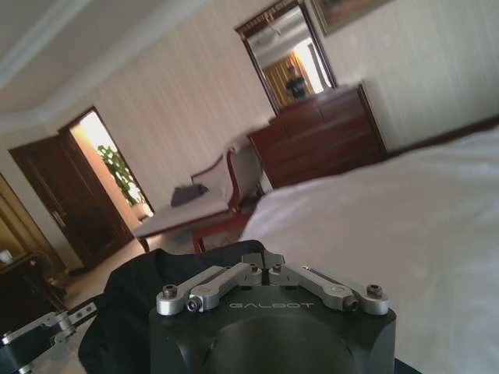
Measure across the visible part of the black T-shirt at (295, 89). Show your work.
Physical size ~ 20.2 cm
Edges: (295, 78), (295, 98)
Apparent size = 98 - 78 = 20 px
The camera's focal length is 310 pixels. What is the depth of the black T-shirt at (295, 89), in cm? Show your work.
Distance = focal length * physical size / apparent size = 310 * 20.2 / 20 = 313.1 cm
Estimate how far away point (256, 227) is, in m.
1.307
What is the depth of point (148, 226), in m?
3.758
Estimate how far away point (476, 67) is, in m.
2.601
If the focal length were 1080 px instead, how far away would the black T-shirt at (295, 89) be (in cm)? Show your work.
Distance = focal length * physical size / apparent size = 1080 * 20.2 / 20 = 1090.8 cm
